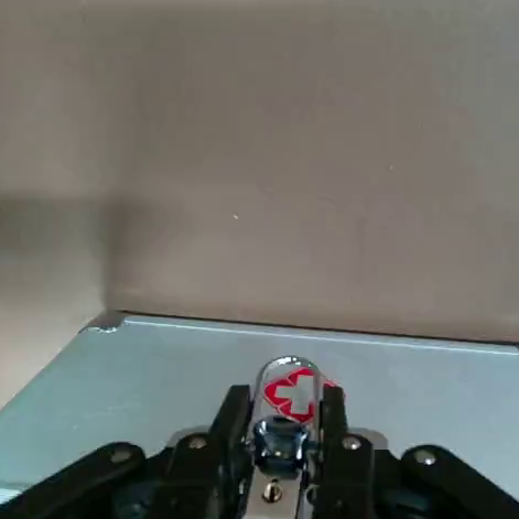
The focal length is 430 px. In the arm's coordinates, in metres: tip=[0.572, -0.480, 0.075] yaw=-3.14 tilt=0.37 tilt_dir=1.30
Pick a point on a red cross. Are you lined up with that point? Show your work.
Red cross: at (292, 392)
Going straight down, the gripper lands at: (288, 404)
Gap right in the picture: about 0.000 m
Gap up in the picture: about -0.001 m
Picture right, in the arm's axes = (cos(yaw), sin(yaw)) = (cos(-3.14), sin(-3.14)) = (-1.000, -0.002)
Picture up, in the arm's axes = (-sin(yaw), cos(yaw)) = (0.002, -1.000)
Move = gap right * picture right + gap up * picture up = 0.000 * (-1.000, -0.002) + (-0.001) * (0.002, -1.000) = (0.000, 0.001) m
Goal = tip + move = (0.572, -0.480) + (0.000, 0.001) = (0.572, -0.479) m
Length of the move = sqrt(0.000^2 + 0.001^2) = 0.001 m
Lined up (within 0.02 m)? 0.001 < 0.02, so yes
